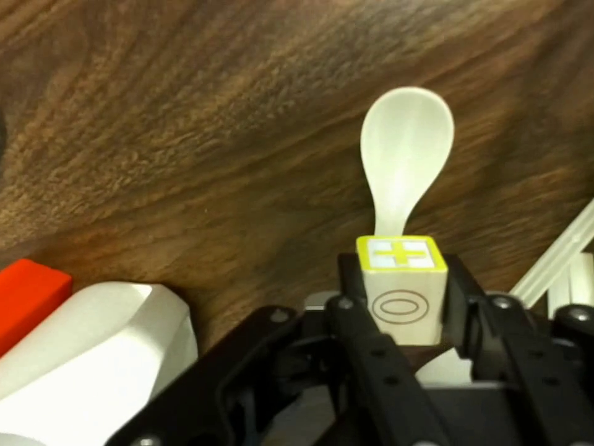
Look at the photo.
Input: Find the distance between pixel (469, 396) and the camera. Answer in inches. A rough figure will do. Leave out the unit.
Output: 4
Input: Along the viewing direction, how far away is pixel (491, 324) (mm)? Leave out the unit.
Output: 114
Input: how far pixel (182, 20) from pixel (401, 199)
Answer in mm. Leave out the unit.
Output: 117
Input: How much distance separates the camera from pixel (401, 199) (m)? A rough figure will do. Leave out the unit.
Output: 0.19
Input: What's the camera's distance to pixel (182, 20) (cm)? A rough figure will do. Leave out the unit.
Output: 19
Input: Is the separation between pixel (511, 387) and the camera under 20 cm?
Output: Yes.
